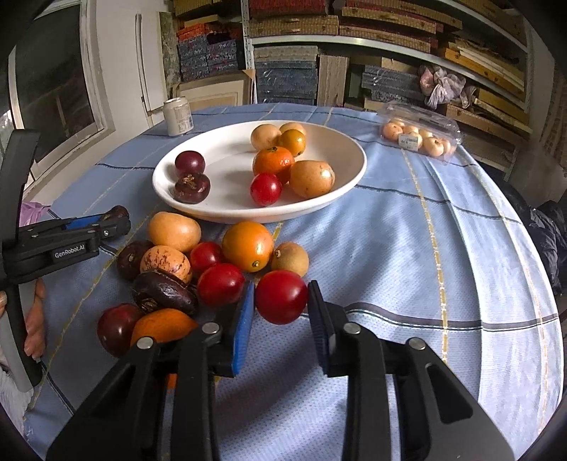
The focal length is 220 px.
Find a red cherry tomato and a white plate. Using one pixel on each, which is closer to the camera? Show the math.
Red cherry tomato: at (280, 296), depth ≈ 11.0 cm
White plate: at (227, 177), depth ≈ 25.4 cm
Depths: 11.0 < 25.4
Answer: red cherry tomato
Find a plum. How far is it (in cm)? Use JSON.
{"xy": [189, 163], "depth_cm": 22.9}
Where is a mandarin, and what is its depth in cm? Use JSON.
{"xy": [273, 163], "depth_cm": 20.7}
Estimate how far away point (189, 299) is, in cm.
12.3
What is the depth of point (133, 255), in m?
0.155
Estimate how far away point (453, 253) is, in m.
0.164
